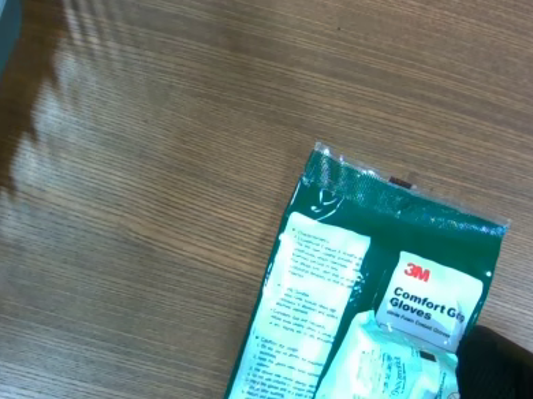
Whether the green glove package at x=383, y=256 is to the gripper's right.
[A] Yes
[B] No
[A]
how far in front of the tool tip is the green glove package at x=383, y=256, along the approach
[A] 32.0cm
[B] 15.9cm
[B]
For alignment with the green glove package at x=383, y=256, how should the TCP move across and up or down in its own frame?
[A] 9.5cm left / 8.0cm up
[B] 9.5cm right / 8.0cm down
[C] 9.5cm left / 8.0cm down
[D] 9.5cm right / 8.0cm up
[B]
